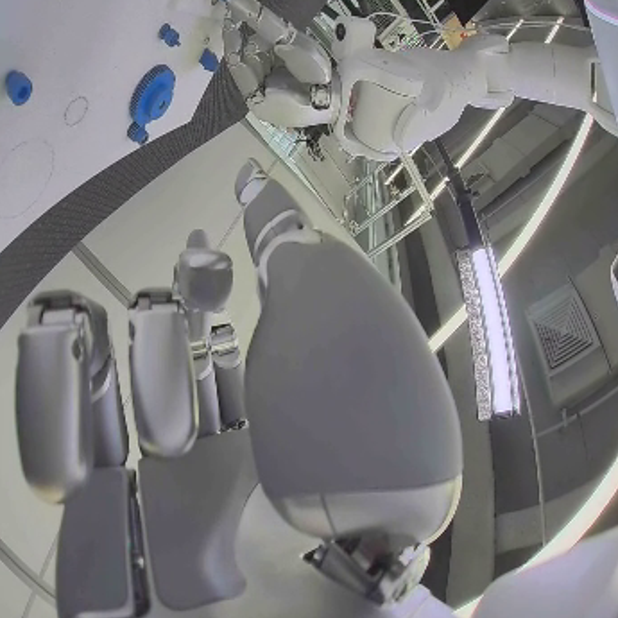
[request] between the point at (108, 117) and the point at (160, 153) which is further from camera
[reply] point at (160, 153)
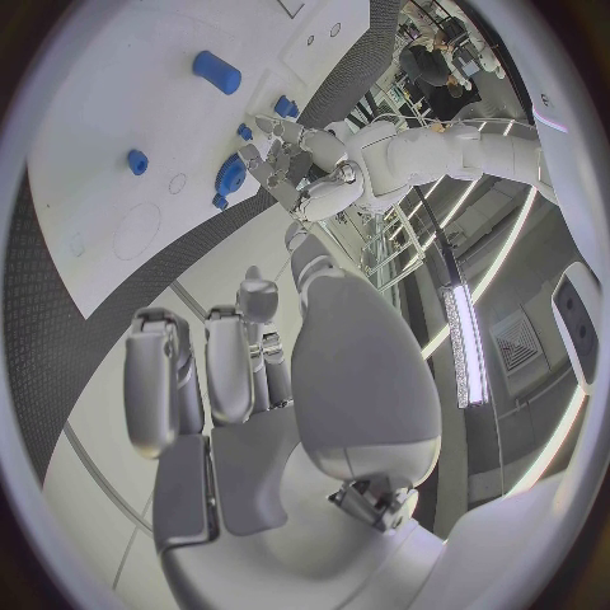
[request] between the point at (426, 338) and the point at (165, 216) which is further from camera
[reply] point at (426, 338)
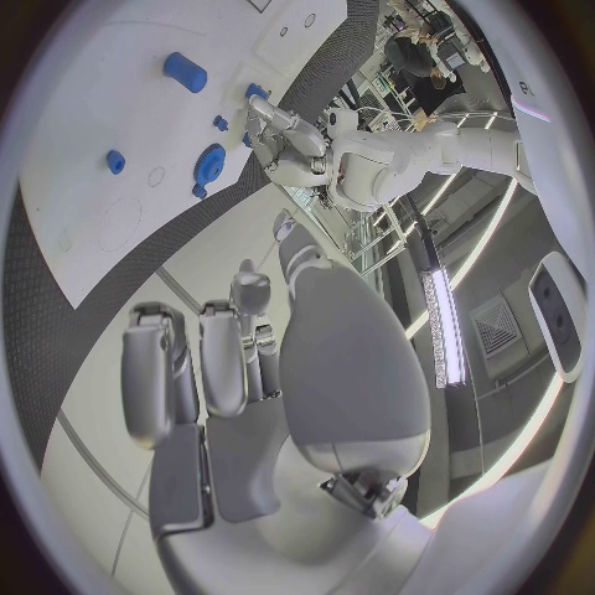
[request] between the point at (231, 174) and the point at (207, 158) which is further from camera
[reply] point at (231, 174)
